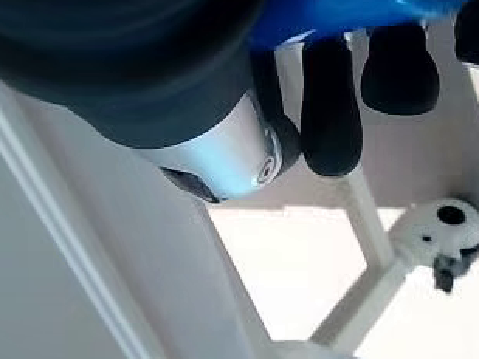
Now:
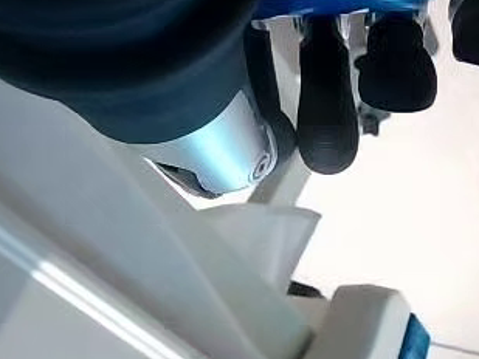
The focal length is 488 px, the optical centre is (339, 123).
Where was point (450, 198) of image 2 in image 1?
out of view
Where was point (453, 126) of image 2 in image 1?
out of view
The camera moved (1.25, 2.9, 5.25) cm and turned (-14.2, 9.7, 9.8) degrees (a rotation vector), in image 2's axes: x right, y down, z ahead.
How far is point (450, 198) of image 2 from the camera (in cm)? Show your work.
Match in image 1: out of view, so can't triangulate
Depth ≈ 85.9 cm
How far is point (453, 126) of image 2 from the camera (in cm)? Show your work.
Match in image 1: out of view, so can't triangulate
Depth ≈ 75.8 cm
